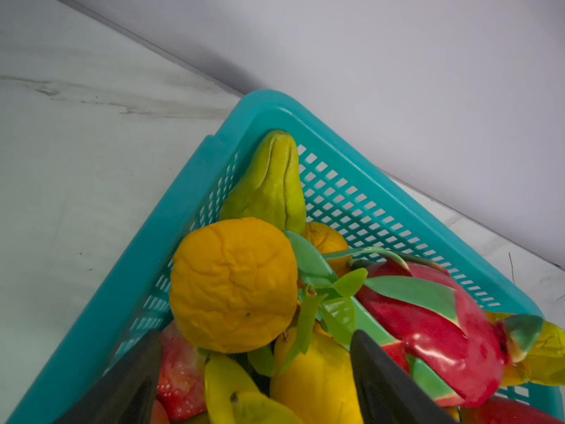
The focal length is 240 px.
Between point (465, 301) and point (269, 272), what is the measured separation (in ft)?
0.465

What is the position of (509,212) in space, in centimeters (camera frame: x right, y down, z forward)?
(39.2, 0.0, 45.9)

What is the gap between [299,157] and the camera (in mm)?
190

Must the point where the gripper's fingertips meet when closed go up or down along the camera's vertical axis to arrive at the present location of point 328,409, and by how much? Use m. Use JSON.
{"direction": "down", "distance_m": 0.054}

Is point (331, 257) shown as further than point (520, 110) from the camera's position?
No

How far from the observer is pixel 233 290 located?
0.337 ft

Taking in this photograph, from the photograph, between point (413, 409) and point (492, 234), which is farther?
point (492, 234)

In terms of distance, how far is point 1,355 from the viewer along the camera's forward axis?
0.136m

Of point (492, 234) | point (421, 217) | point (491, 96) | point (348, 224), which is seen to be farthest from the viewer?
point (492, 234)

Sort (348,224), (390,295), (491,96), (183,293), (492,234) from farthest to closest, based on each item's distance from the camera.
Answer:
(492,234) > (491,96) > (348,224) > (390,295) > (183,293)

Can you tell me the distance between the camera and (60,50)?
0.640 ft

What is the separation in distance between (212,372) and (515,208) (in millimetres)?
548

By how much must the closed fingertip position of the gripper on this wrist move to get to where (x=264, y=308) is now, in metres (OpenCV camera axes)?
(0.002, -0.008, 0.016)

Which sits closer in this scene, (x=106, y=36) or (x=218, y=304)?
(x=218, y=304)

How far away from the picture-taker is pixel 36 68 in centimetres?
18.3

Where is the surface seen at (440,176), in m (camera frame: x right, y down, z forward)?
(0.242, -0.051, 0.395)

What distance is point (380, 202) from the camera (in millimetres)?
204

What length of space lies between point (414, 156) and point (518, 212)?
253 mm

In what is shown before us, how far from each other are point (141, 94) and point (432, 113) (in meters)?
0.322

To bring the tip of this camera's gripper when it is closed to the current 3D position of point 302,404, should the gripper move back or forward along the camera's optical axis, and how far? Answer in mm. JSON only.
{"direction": "forward", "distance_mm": 41}

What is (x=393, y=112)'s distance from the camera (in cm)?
30.0

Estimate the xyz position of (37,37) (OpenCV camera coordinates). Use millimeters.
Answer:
(-219, -145, 188)

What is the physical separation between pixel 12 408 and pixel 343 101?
0.378 m

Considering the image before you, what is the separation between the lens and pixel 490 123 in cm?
29.8

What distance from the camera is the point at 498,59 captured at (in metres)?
0.237

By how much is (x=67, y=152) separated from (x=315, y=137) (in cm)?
20.2

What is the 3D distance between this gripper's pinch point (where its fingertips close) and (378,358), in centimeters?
4.3
